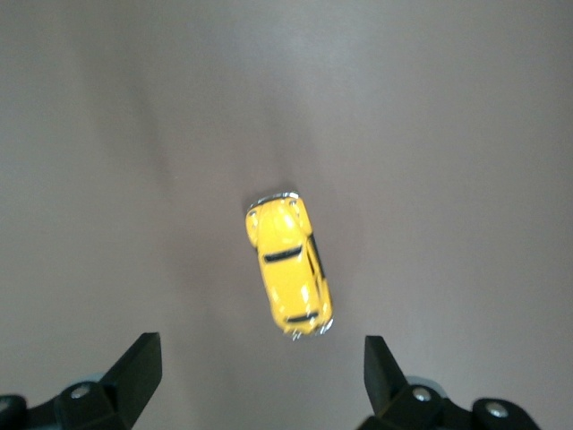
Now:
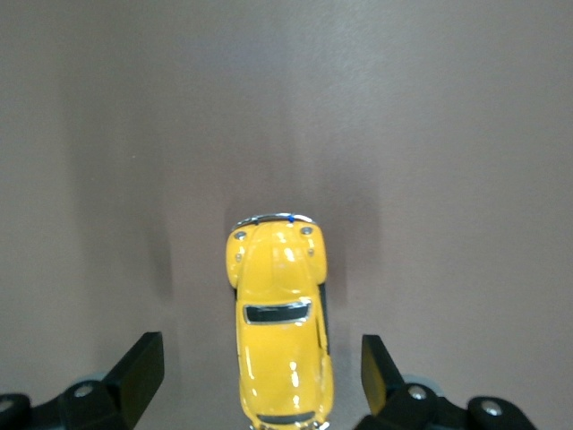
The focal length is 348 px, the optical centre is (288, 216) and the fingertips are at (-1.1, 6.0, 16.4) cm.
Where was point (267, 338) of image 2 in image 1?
[280, 272]
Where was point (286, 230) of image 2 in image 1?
[281, 204]
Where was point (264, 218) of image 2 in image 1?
[266, 199]
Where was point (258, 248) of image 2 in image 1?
[265, 219]
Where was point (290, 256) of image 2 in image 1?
[285, 219]
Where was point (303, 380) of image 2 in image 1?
[308, 295]
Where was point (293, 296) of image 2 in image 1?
[291, 243]
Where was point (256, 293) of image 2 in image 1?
[268, 246]
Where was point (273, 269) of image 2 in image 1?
[276, 229]
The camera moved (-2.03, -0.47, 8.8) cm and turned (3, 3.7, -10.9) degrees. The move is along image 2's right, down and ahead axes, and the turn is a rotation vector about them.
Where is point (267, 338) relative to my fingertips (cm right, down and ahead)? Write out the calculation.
Same point in image 1: (280, 272)
Lens distortion: small
Without the rotation = (280, 272) rotated by (-3, -3.7, 10.9) degrees = (245, 286)
Disparity in y = 286 - 338 = -52 px
Pixels from centre = 286 - 216 = 70 px
Depth = (focal length × move down - pixels from centre × move ahead) / disparity = (348 × (-0.47) - 70 × 8.8) / (-52) = (-163.56 - 616) / (-52) = -779.56 / (-52) = 15.0 cm
Right of the camera = (x - centre x) × depth / focal length = (267 - 288) × 15.0 / 348 = -0.9 cm
Down from the camera = (y - centre y) × depth / focal length = (338 - 216) × 15.0 / 348 = 5.3 cm
From the fingertips = (right, down, depth) - fingertips = (-0.9, 5.3, 15.0) - (-1.1, 6.0, 16.4) = (0.2, -0.7, -1.4) cm
Would closing now pinch that exact spot? yes
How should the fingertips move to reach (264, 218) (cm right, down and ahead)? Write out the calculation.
Same point in image 1: (266, 199)
Lens distortion: small
Without the rotation = (266, 199) rotated by (-3, -3.7, 10.9) degrees = (245, 211)
Disparity in x = 245 - 264 = -19 px
Pixels from centre = 245 - 288 = -43 px
Depth = (focal length × move right - pixels from centre × move ahead) / disparity = (348 × (-2.03) - (-43) × 8.8) / (-19) = (-706.44 - (-378.4)) / (-19) = -328.04 / (-19) = 17.3 cm
Right of the camera = (x - centre x) × depth / focal length = (264 - 288) × 17.3 / 348 = -1.2 cm
Down from the camera = (y - centre y) × depth / focal length = (218 - 216) × 17.3 / 348 = 0.1 cm
From the fingertips = (right, down, depth) - fingertips = (-1.2, 0.1, 17.3) - (-1.1, 6.0, 16.4) = (-0.1, -5.9, 0.9) cm
Would closing now pinch that exact spot? no
